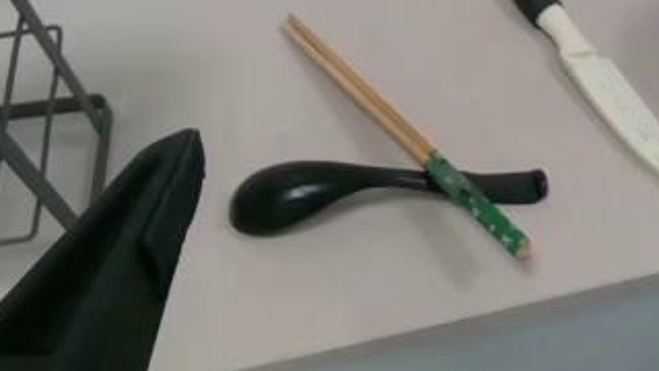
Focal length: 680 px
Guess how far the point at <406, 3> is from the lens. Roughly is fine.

0.47 meters

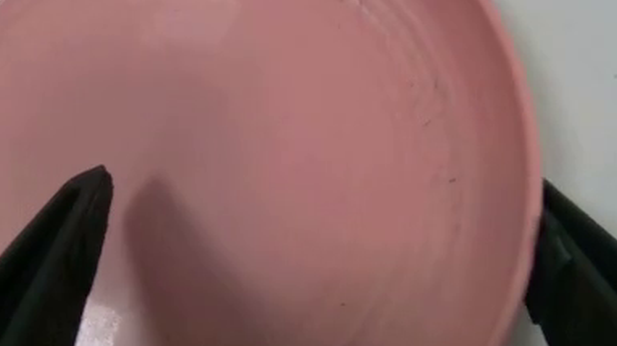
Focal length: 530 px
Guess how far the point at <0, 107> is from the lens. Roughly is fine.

0.13 meters

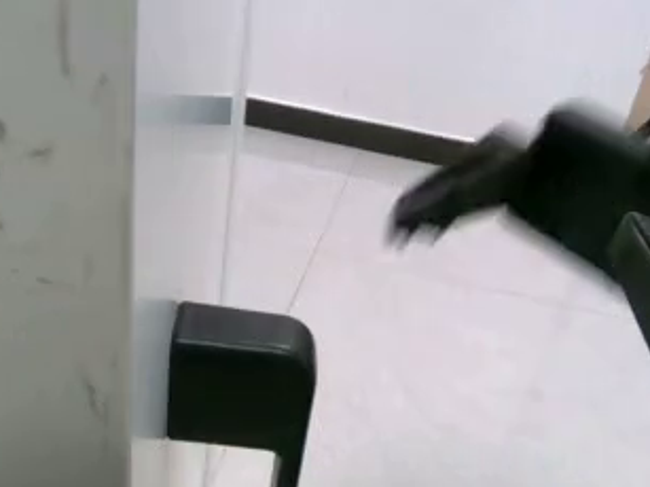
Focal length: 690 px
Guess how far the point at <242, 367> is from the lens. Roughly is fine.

0.10 meters

